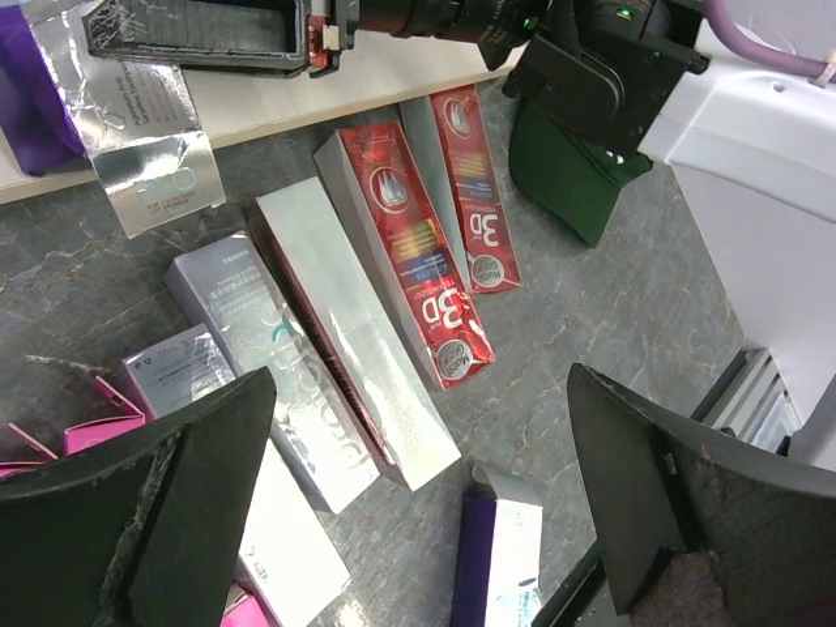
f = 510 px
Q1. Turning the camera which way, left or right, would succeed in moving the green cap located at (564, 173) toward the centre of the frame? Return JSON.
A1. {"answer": "right"}

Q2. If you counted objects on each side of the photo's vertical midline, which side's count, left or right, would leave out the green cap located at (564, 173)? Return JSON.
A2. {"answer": "left"}

